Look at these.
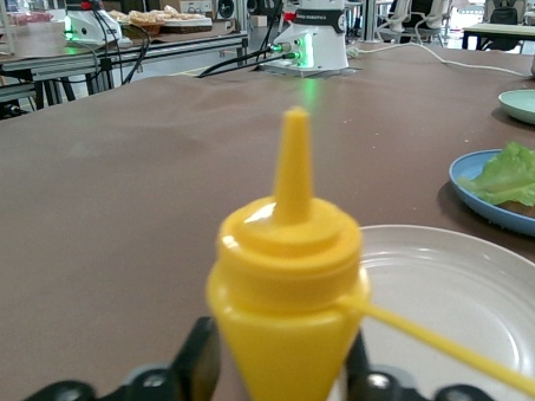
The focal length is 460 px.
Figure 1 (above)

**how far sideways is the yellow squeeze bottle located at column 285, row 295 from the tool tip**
right by 0.005m

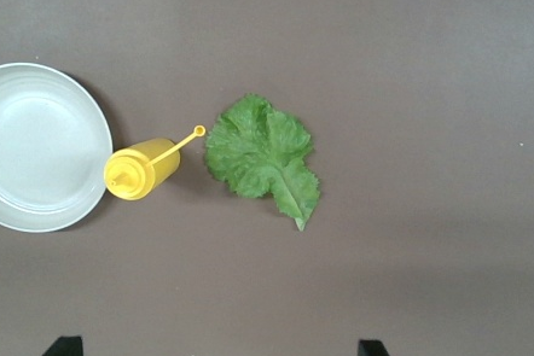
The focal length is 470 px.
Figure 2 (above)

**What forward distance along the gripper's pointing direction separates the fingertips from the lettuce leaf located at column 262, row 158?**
0.392m

